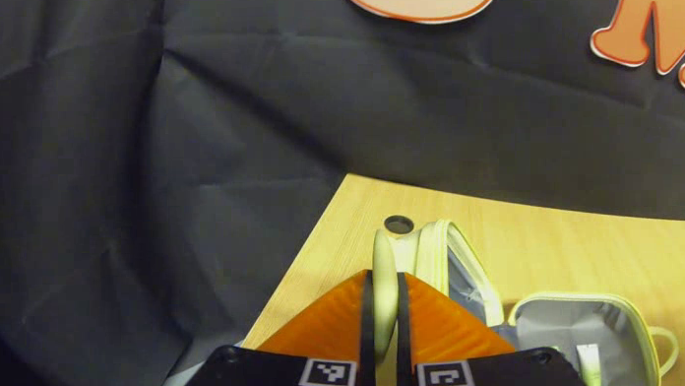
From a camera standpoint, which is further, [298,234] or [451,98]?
[298,234]

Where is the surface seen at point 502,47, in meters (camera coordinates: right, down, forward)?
(0.256, -0.260, 0.407)

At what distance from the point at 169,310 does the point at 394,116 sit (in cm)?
89.8

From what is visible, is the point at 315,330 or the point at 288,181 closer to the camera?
the point at 315,330

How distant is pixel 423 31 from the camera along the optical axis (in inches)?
17.19

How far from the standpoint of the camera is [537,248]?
0.575m

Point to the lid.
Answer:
[453, 264]

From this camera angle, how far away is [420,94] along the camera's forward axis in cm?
52.7

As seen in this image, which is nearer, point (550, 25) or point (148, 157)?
point (550, 25)

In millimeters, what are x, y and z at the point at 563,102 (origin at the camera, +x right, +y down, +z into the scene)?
(392, -169, 437)

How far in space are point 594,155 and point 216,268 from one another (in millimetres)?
1010

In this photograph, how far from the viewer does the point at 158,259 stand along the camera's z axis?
73.7 centimetres

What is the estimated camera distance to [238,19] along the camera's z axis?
0.516m

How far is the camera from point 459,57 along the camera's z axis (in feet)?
1.478

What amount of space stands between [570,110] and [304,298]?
0.583 meters

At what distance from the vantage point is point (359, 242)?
0.575 meters

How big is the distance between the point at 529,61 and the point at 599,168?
1.031 feet

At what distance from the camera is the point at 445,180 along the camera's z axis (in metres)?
0.650

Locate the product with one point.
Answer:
(590, 366)
